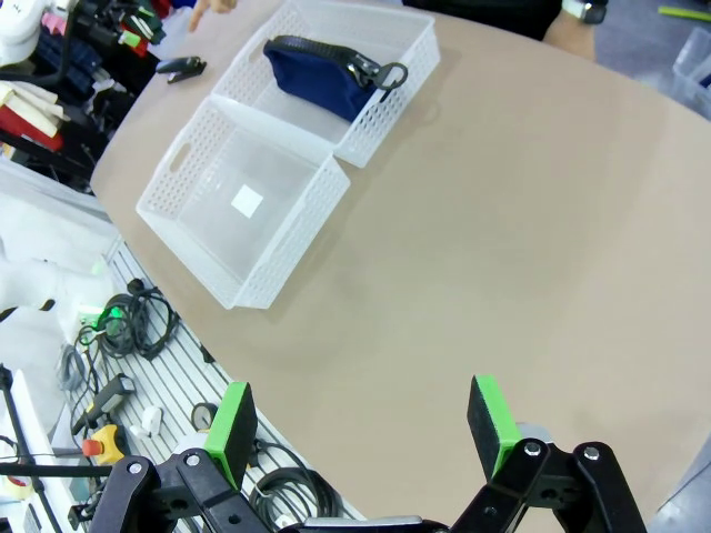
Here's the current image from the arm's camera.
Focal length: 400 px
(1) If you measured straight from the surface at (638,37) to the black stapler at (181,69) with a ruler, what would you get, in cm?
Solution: about 178.2 centimetres
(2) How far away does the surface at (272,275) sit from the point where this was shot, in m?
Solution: about 0.466 metres
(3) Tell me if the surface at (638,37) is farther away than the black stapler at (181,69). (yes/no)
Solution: yes
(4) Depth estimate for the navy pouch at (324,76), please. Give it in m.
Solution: about 0.482 metres
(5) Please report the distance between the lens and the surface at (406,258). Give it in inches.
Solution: about 17.3 inches
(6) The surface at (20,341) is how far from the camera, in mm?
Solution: about 1272 millimetres
